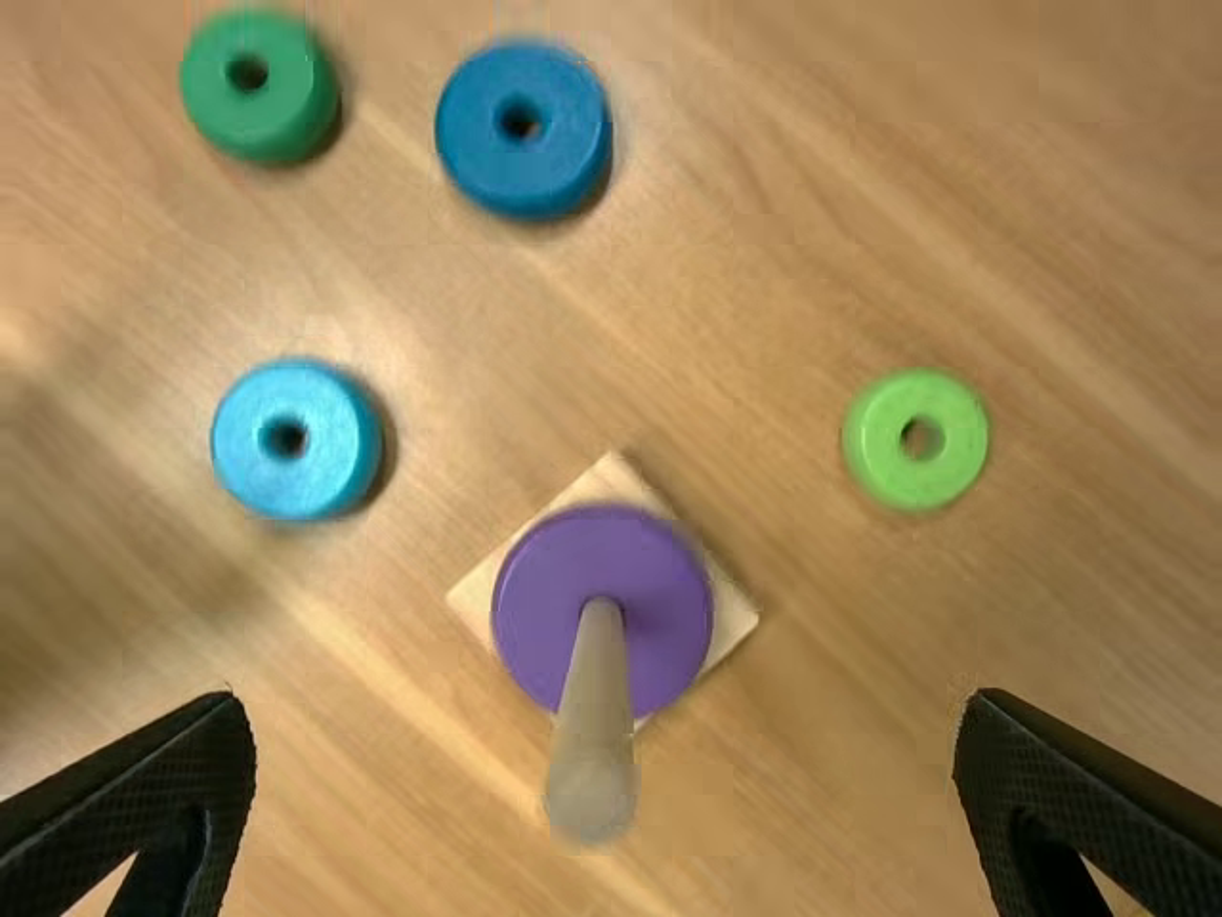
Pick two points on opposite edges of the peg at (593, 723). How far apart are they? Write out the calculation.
Actual span ≈ 1.5 cm
Opposite edges: (554, 723), (632, 723)
Span in the image = 632 − 554 = 78 px
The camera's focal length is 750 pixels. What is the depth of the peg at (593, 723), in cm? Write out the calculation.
Depth = focal length × actual span ÷ span in the image = 750 × 1.5 ÷ 78 = 14.4 cm
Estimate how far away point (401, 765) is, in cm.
29.2
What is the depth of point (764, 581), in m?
0.292
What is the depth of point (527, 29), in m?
0.293
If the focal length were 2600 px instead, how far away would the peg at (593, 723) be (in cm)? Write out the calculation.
Depth = focal length × actual span ÷ span in the image = 2600 × 1.5 ÷ 78 = 50.0 cm
